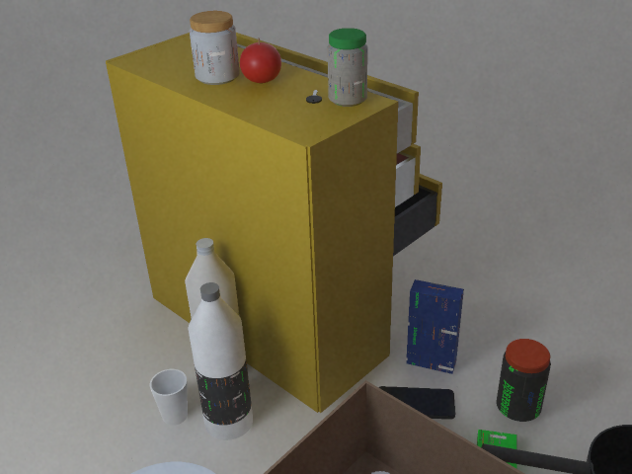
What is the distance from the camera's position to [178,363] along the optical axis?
4.873 feet

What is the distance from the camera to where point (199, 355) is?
1.215 meters

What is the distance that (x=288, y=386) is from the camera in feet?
4.593

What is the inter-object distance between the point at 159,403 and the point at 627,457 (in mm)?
809

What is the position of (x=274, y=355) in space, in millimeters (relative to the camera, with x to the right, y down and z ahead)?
(-78, 221, 1386)

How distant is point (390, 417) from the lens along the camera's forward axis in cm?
119.0

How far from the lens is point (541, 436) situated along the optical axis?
130.3 cm

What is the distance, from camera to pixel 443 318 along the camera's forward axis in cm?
136.5

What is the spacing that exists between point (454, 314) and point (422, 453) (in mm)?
281

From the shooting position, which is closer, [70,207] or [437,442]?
[437,442]

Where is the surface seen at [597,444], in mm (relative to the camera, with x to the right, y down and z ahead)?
(458, 338, 1196)

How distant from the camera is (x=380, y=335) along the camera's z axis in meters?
1.423

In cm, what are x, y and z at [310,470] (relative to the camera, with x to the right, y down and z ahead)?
(-0.8, 36.4, 115.4)

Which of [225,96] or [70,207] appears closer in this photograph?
[225,96]

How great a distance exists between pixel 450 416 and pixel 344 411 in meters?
0.267

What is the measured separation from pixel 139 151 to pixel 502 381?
790 millimetres

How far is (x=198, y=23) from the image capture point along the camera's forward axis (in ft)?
3.902

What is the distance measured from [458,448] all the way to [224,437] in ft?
1.421

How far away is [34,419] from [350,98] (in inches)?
32.65

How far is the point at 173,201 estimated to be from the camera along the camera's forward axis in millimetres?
1398
